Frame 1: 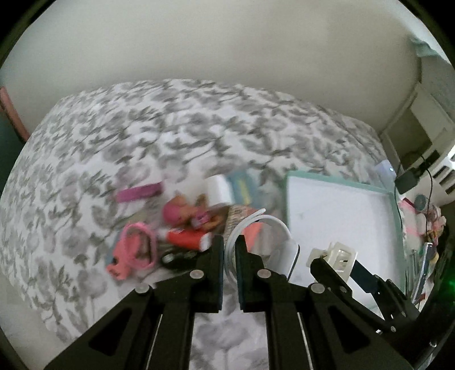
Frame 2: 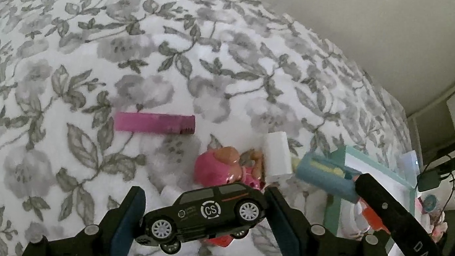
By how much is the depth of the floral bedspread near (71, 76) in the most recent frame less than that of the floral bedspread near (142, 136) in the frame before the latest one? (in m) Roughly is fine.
0.10 metres
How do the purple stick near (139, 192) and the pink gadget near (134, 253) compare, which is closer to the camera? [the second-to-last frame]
the pink gadget
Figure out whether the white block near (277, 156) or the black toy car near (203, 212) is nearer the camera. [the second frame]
the black toy car
